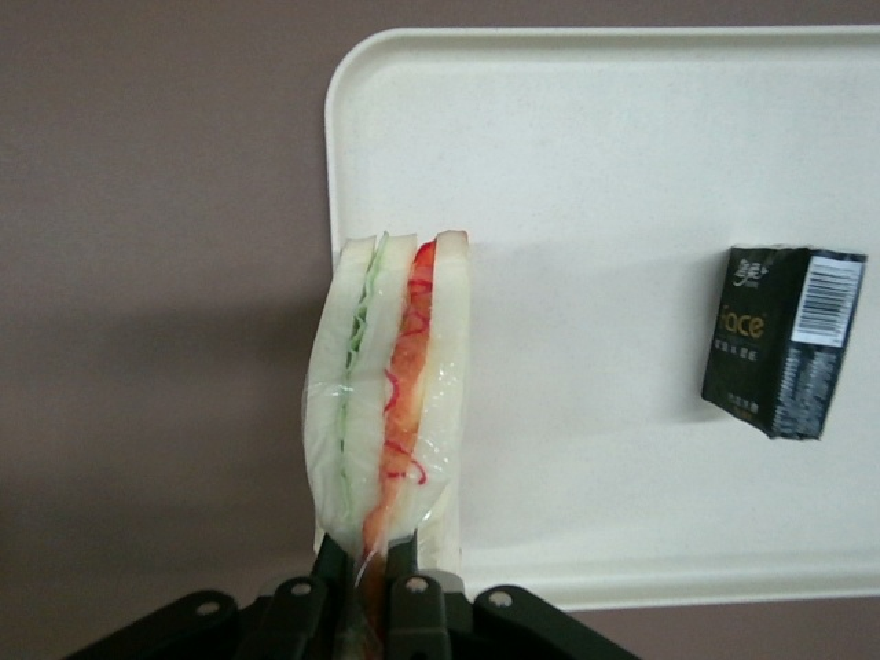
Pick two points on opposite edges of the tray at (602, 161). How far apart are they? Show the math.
True size: about 26.9 cm
Edges: (602, 30), (604, 607)
Size in the image = sqrt((604 - 602)^2 + (607 - 30)^2) = 577 px
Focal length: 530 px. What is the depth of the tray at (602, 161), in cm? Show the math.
Depth = focal length * true size / size in the image = 530 * 26.9 / 577 = 24.7 cm
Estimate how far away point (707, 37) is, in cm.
22.7
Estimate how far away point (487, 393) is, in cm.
25.3
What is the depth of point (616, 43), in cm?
22.7
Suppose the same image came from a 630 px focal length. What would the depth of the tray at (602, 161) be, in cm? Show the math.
Depth = focal length * true size / size in the image = 630 * 26.9 / 577 = 29.4 cm
